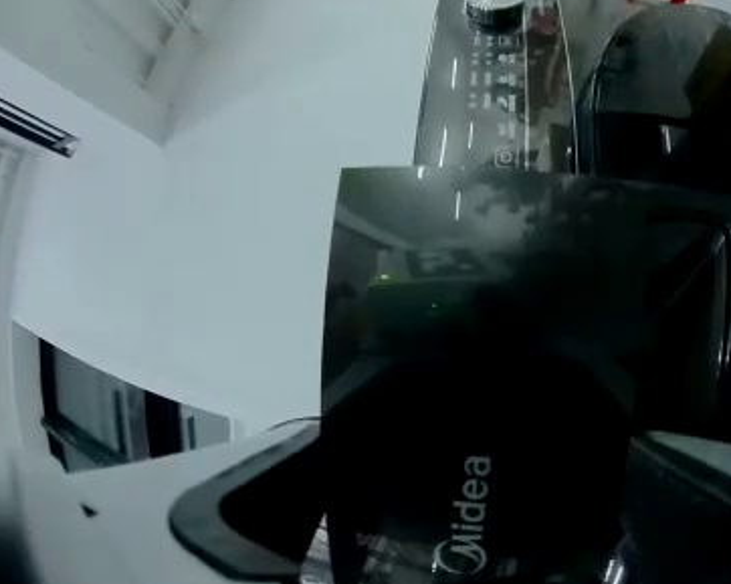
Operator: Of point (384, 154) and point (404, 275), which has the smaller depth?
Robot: Point (404, 275)
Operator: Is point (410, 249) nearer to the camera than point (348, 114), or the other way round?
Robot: Point (410, 249)
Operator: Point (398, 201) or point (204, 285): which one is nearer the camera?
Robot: Point (398, 201)
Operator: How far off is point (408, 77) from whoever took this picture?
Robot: 1.119 meters
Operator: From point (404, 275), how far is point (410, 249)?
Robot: 0.008 meters
